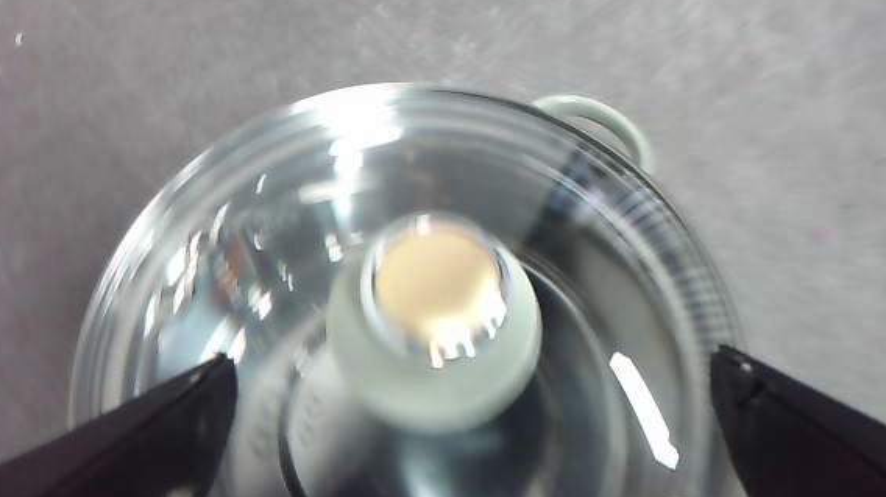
[request] Please estimate how far the lid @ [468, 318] lies ahead of the gripper tips along its pointing axis. Measure in centimetres. Round it. Digits only.
[reply] 8
